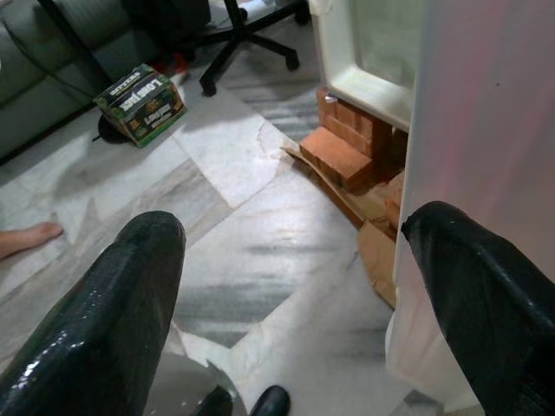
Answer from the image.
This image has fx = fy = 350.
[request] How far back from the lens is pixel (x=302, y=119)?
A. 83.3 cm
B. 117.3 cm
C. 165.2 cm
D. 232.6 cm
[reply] B.
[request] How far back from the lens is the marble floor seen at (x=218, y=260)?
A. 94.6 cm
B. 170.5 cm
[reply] A.
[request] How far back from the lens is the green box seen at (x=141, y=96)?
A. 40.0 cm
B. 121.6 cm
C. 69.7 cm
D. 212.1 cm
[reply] B.
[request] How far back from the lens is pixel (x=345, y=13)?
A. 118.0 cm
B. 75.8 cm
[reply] B.
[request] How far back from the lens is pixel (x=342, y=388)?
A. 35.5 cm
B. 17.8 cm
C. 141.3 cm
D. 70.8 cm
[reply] D.
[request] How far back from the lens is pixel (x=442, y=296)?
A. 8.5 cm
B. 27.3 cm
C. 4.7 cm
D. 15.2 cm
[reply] A.
